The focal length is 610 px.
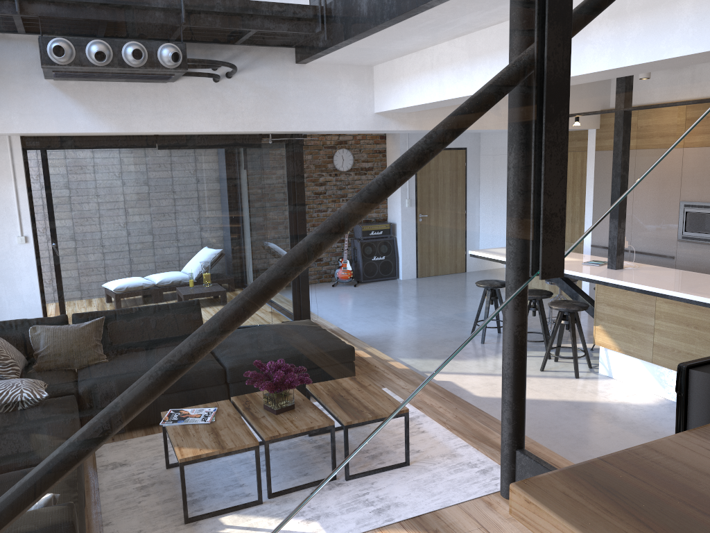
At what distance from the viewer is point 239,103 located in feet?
1.43

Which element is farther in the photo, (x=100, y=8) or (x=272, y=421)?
(x=272, y=421)

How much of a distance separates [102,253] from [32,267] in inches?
1.7

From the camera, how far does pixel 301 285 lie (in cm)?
48

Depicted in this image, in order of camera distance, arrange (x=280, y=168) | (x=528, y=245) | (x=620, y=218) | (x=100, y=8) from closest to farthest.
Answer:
(x=100, y=8), (x=280, y=168), (x=528, y=245), (x=620, y=218)

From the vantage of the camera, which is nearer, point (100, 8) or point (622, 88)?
point (100, 8)

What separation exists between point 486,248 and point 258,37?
26 centimetres

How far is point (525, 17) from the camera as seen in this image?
525 mm

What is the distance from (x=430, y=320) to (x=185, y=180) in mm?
235

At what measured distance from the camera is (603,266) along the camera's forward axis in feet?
19.2

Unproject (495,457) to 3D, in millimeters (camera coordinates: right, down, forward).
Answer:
(836, 1076, 3659)

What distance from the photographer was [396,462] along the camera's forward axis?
11.9ft

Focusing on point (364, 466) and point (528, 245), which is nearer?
point (528, 245)

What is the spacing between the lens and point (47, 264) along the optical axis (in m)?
0.40

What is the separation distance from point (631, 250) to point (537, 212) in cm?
723

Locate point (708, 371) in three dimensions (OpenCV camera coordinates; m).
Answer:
(0.39, 0.11, 0.68)

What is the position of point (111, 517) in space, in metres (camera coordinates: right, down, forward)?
(-0.18, 0.17, 0.44)

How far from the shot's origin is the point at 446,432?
400 centimetres

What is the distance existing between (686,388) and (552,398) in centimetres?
461

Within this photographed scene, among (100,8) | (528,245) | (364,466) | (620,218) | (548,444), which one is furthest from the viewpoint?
(620,218)

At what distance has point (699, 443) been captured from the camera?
0.58 meters

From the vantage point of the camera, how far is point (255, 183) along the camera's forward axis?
0.45 m

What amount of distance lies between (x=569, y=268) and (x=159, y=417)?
18.9 ft
